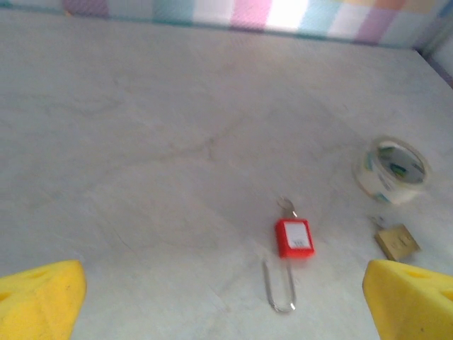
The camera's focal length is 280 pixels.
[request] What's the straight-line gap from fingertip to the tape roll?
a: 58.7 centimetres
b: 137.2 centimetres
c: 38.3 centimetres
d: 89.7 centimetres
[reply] c
